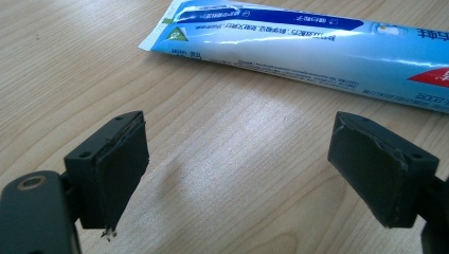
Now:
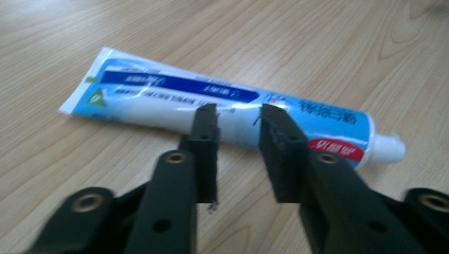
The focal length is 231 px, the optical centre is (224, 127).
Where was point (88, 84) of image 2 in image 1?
[165, 24]
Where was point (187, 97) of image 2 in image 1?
[278, 27]
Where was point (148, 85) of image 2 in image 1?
[232, 18]
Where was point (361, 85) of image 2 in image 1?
out of view
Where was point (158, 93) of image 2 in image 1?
[243, 25]
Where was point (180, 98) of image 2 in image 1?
[269, 28]
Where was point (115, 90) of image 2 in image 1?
[195, 26]
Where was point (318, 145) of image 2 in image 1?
[444, 77]
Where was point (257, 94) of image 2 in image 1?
[362, 22]
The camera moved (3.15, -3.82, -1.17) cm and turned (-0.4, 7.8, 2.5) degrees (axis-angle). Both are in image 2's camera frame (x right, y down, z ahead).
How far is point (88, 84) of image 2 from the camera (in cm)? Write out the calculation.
Match in image 1: (165, 24)
Lens distortion: small
Corrected for the turn = (165, 24) rotated by (0.4, -7.8, -2.5) degrees = (125, 21)
Shift in y = 21 − 84 = -63 px
Pixels from centre = 21 − 127 = -106 px
Depth = (focal length × move down − pixels from centre × move ahead) ÷ shift = (231 × (-3.82) − (-106) × (-1.17)) ÷ (-63) = (-882.42 − 124.02) ÷ (-63) = -1006.44 ÷ (-63) = 16.0 cm
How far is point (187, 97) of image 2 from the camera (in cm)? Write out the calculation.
Match in image 1: (278, 27)
Lens distortion: small
Corrected for the turn = (278, 27) rotated by (0.4, -7.8, -2.5) degrees = (241, 26)
Shift in y = 26 − 97 = -71 px
Pixels from centre = 26 − 127 = -101 px
Depth = (focal length × move down − pixels from centre × move ahead) ÷ shift = (231 × (-3.82) − (-101) × (-1.17)) ÷ (-71) = (-882.42 − 118.17) ÷ (-71) = -1000.59 ÷ (-71) = 14.1 cm
